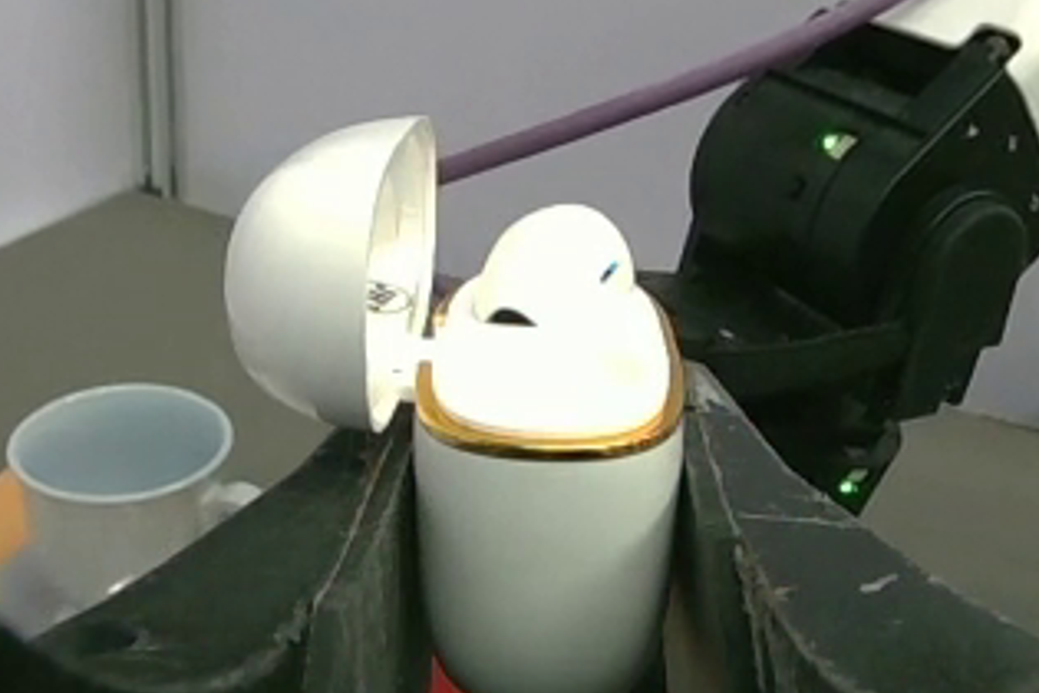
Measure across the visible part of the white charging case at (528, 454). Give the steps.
True size ≈ 5.2 cm
Edge pixels: (319, 138), (656, 647)
Apparent size = sqrt((656 - 319)^2 + (647 - 138)^2) = 610 px
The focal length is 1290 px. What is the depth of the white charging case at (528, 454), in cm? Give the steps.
Distance from the camera = focal length * true size / apparent size = 1290 * 5.2 / 610 = 11.0 cm
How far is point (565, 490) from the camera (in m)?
0.101
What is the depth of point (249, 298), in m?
0.103
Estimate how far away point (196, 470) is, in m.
0.532
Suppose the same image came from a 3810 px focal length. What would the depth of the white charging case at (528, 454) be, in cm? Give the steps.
Distance from the camera = focal length * true size / apparent size = 3810 * 5.2 / 610 = 32.5 cm
